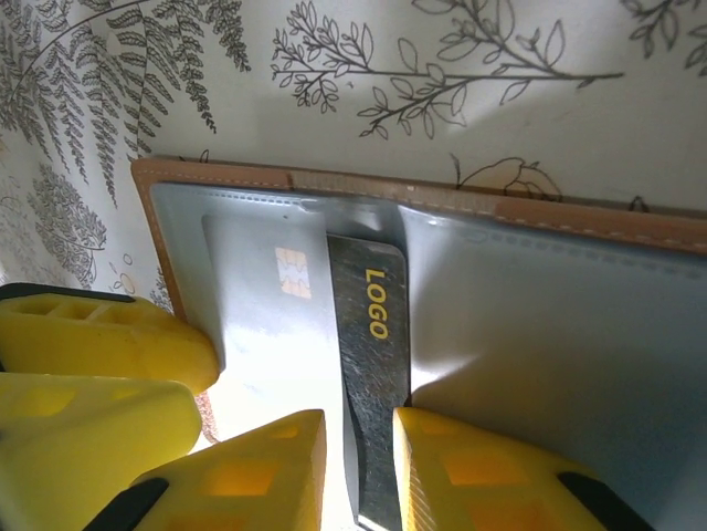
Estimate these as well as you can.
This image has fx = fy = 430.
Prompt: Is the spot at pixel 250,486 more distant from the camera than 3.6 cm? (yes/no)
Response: Yes

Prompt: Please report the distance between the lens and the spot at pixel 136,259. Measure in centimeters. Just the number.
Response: 15.5

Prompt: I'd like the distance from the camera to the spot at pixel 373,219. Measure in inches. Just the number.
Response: 3.1

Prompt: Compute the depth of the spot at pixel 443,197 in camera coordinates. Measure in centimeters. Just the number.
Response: 7.2

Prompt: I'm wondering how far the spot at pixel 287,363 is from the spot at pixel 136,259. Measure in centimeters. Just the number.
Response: 7.9

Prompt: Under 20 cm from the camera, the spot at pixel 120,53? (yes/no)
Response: Yes

